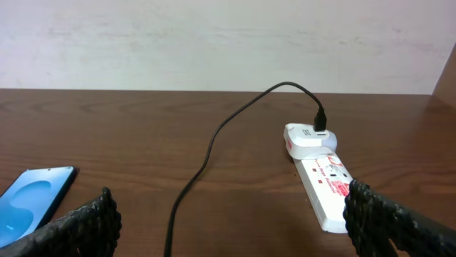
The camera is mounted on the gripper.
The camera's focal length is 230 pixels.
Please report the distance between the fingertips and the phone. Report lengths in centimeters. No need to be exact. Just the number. 32
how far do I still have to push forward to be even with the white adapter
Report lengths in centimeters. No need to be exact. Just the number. 19
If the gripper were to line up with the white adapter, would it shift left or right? right
